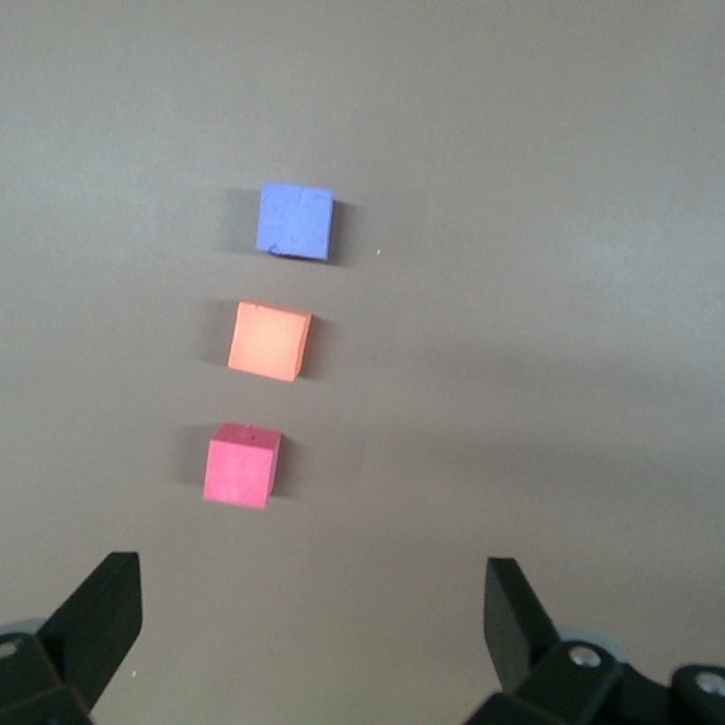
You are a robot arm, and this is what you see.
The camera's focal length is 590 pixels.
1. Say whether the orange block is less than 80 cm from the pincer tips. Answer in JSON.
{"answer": true}
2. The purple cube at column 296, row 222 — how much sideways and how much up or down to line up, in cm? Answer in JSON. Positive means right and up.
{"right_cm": -3.8, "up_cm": 15.9}
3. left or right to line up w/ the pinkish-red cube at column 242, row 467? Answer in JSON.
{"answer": "left"}
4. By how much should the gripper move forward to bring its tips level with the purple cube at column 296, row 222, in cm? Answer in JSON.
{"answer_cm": 36.5}
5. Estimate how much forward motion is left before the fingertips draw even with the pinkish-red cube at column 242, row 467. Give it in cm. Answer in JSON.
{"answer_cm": 38.0}
